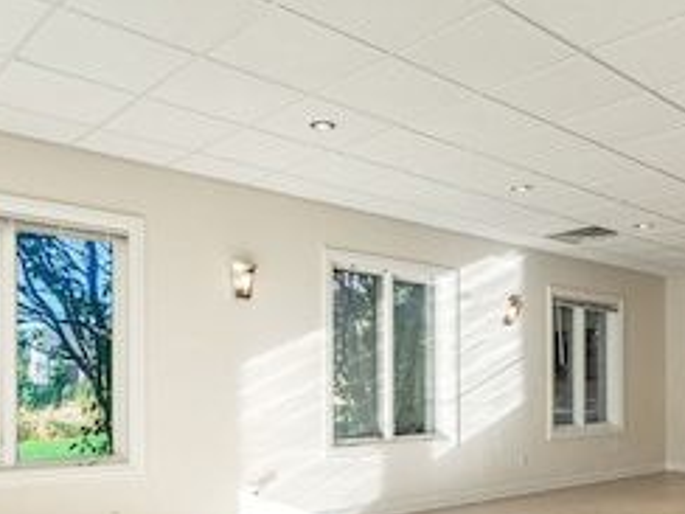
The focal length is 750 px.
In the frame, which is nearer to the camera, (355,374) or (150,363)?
(150,363)

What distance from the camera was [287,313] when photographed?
638cm

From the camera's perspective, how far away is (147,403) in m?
5.52

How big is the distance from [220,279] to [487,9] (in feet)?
10.8

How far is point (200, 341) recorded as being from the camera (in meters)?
5.86

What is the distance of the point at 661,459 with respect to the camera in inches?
390

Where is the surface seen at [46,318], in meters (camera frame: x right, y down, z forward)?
(-2.01, 0.48, 5.42)

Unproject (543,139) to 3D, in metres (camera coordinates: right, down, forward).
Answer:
(1.32, -0.73, 4.99)

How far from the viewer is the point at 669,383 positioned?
33.3 ft

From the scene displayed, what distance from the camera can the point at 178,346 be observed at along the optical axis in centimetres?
573

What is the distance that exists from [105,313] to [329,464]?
88.8 inches

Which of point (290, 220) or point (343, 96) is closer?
point (343, 96)

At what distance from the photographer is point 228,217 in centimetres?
618

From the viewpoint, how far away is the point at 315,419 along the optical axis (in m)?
6.40

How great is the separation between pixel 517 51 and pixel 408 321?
4.07 meters

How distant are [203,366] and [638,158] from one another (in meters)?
3.52

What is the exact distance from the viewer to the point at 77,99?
4655 millimetres

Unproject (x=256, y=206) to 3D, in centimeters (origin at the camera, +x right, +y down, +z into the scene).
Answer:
(-66, -35, 636)

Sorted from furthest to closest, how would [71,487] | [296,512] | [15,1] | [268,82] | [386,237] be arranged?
[386,237] > [296,512] > [71,487] > [268,82] > [15,1]

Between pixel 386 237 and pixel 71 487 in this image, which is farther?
pixel 386 237

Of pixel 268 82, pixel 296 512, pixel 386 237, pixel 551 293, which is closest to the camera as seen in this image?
pixel 268 82

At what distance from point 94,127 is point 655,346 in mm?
8018

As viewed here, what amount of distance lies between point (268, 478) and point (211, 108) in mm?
2947
